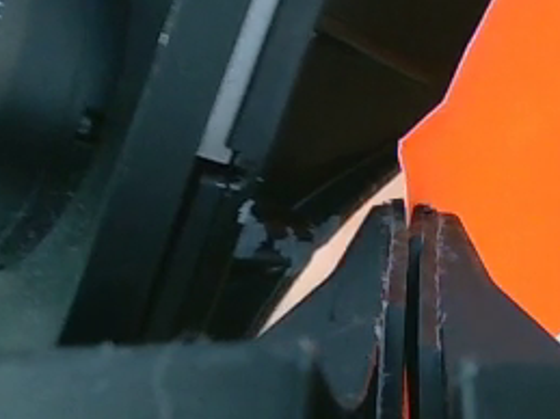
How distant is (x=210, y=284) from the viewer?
0.14m

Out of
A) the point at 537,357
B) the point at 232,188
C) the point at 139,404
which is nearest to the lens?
the point at 139,404

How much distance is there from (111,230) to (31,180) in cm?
1.3

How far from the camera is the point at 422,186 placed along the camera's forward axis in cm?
15.1

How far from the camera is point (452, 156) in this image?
157mm

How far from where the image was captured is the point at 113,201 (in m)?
0.12

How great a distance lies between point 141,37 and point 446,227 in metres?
0.05

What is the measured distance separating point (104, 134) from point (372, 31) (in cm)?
5.5

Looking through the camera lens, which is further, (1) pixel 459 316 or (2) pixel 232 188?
(2) pixel 232 188

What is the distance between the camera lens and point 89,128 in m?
0.12

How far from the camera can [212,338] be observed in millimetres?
139

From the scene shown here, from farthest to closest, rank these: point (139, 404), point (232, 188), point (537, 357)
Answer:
1. point (232, 188)
2. point (537, 357)
3. point (139, 404)

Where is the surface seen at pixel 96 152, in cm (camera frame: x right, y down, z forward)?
(-2.5, -0.8, 12.2)

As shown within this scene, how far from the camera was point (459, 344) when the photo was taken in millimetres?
85

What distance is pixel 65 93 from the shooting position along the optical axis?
11.9 centimetres

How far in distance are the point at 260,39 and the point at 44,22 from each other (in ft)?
0.09

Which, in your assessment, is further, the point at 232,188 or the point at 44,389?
the point at 232,188

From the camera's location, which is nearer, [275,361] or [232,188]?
[275,361]

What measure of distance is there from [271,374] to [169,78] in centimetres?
8.3

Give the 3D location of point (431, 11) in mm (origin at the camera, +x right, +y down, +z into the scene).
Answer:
(29, -38, 159)

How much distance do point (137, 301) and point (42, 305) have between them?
0.042 feet

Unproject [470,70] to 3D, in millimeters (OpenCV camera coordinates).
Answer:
(36, -27, 157)

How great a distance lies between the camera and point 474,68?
0.16m
